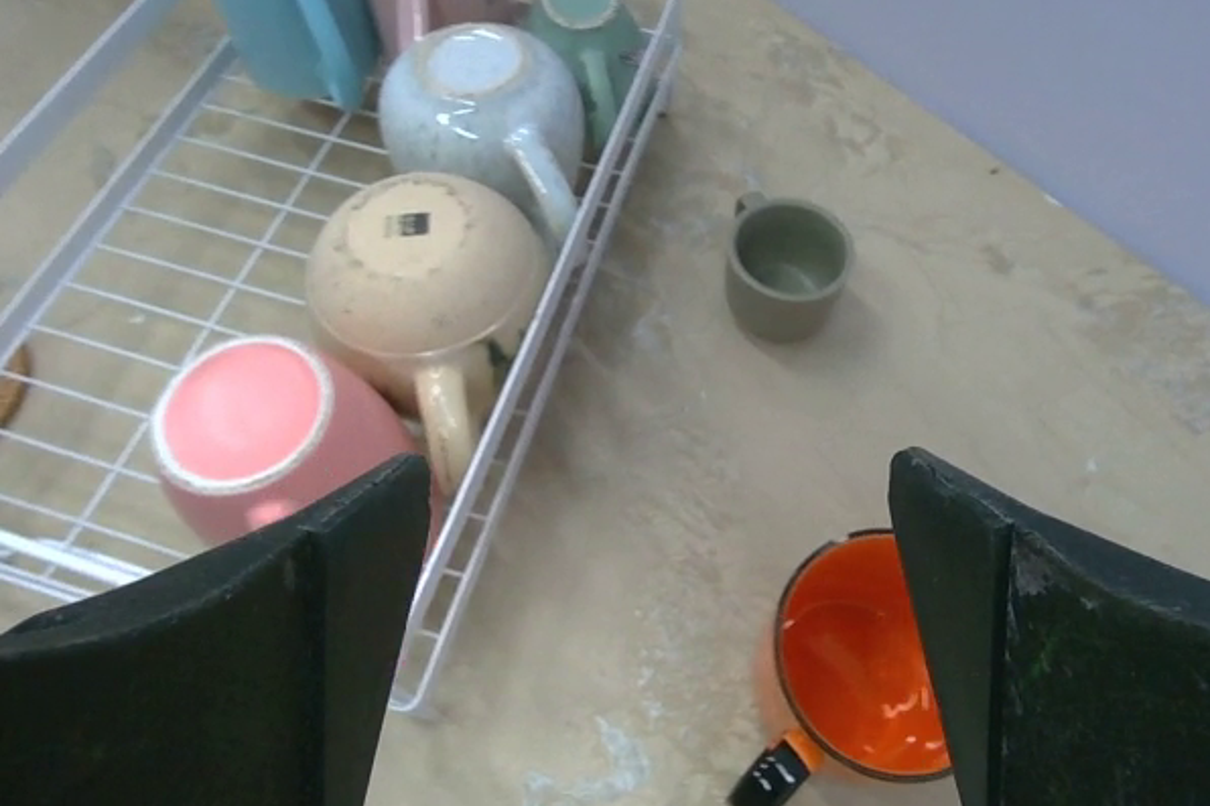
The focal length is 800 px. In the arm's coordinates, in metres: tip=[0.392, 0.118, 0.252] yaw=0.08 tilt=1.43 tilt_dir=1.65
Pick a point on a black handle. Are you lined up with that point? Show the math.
Black handle: pixel (778, 770)
Spot straight below the gripper: (652, 692)
Gap right in the image ≈ 0.043 m
Gap up in the image ≈ -0.038 m
Image right, in the arm's axes = (cos(yaw), sin(yaw)) = (cos(0.08), sin(0.08)) = (0.997, 0.080)
Image up, in the arm's axes = (-sin(yaw), cos(yaw)) = (-0.080, 0.997)
Move = gap right * image right + gap up * image up = 0.043 * (0.997, 0.080) + (-0.038) * (-0.080, 0.997) = (0.046, -0.034) m
New position = tip + move = (0.392, 0.118) + (0.046, -0.034) = (0.438, 0.084) m
Length of the move = sqrt(0.046^2 + (-0.034)^2) = 0.057 m
Lined up (within 0.02 m)? 0.057 >= 0.02, so no
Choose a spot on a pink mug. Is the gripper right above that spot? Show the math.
Pink mug: pixel (264, 425)
Spot straight below the gripper: (652, 692)
Gap right in the image ≈ -0.123 m
Gap up in the image ≈ 0.053 m
Image right, in the arm's axes = (cos(yaw), sin(yaw)) = (cos(0.08), sin(0.08)) = (0.997, 0.080)
Image up, in the arm's axes = (-sin(yaw), cos(yaw)) = (-0.080, 0.997)
Move = gap right * image right + gap up * image up = -0.123 * (0.997, 0.080) + 0.053 * (-0.080, 0.997) = (-0.127, 0.043) m
New position = tip + move = (0.392, 0.118) + (-0.127, 0.043) = (0.265, 0.161) m
Length of the move = sqrt((-0.127)^2 + 0.043^2) = 0.134 m
Lined up (within 0.02 m)? 0.134 >= 0.02, so no
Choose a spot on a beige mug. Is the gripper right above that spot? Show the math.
Beige mug: pixel (427, 269)
Spot straight below the gripper: (652, 692)
Gap right in the image ≈ -0.085 m
Gap up in the image ≈ 0.125 m
Image right, in the arm's axes = (cos(yaw), sin(yaw)) = (cos(0.08), sin(0.08)) = (0.997, 0.080)
Image up, in the arm's axes = (-sin(yaw), cos(yaw)) = (-0.080, 0.997)
Move = gap right * image right + gap up * image up = -0.085 * (0.997, 0.080) + 0.125 * (-0.080, 0.997) = (-0.095, 0.118) m
New position = tip + move = (0.392, 0.118) + (-0.095, 0.118) = (0.297, 0.236) m
Length of the move = sqrt((-0.095)^2 + 0.118^2) = 0.151 m
Lined up (within 0.02 m)? 0.151 >= 0.02, so no
